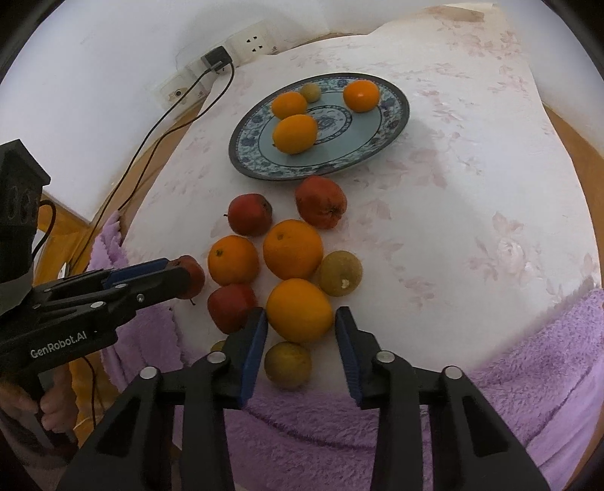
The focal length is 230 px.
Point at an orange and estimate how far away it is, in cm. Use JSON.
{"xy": [298, 311], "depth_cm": 10.7}
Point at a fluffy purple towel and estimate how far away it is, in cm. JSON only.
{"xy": [298, 440], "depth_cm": 9.1}
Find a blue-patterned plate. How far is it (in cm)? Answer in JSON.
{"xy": [349, 137], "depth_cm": 17.8}
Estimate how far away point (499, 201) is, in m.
0.117
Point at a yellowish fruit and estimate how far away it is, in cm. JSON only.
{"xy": [288, 363], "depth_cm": 10.6}
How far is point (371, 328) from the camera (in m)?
0.120
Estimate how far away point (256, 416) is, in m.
0.106
